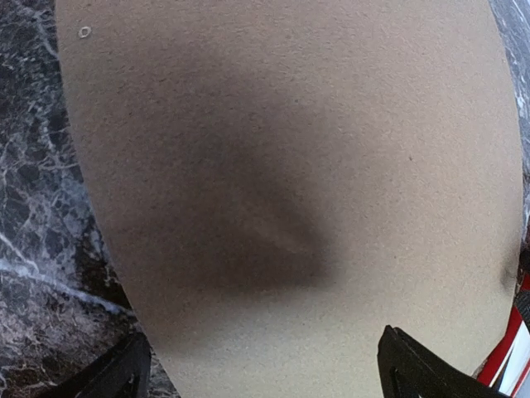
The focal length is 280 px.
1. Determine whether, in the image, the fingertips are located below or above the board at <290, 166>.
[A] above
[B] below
[B]
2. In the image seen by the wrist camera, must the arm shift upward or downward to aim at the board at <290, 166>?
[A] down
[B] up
[B]
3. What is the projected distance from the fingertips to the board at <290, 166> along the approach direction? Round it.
4 cm
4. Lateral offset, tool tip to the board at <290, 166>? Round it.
1 cm to the right
